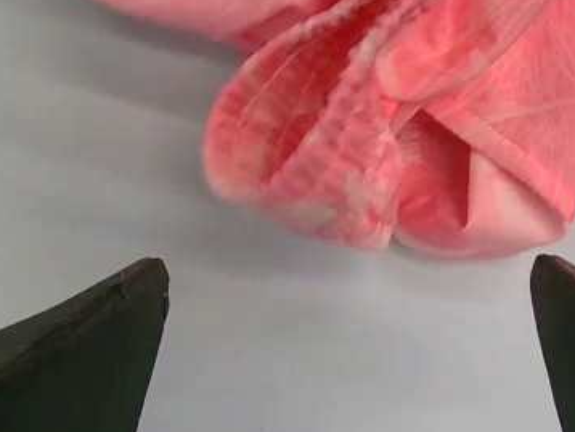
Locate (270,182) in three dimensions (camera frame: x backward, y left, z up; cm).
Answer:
(-18.2, 0.4, 1.0)

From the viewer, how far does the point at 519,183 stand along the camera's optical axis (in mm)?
210

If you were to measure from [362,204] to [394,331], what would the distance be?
0.083 meters

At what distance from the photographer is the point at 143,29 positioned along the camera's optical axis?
0.252 m

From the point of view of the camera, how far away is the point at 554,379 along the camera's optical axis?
0.131 m

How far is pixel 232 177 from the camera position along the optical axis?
0.614ft

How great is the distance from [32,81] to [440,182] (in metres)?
0.165

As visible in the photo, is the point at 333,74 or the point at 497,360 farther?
the point at 497,360

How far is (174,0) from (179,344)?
13.6 centimetres

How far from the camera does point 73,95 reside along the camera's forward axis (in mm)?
256

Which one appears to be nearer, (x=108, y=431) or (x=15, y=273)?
(x=108, y=431)

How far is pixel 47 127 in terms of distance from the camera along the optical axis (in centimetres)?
25.8

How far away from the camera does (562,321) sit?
124 mm

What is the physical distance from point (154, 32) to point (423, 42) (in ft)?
0.365

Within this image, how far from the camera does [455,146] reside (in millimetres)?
227

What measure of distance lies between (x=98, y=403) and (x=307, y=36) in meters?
0.110

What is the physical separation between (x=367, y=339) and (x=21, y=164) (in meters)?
0.154

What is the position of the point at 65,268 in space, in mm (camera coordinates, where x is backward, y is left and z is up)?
(-261, 88, -21)

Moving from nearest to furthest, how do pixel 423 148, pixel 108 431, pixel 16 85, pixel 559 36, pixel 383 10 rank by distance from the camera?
pixel 108 431 < pixel 383 10 < pixel 559 36 < pixel 423 148 < pixel 16 85

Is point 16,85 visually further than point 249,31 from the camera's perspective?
Yes

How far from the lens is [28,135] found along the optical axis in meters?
0.259

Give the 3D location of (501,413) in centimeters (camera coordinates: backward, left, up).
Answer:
(-25.2, -8.9, -8.2)

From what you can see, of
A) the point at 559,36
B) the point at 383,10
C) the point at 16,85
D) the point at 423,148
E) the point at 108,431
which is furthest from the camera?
the point at 16,85
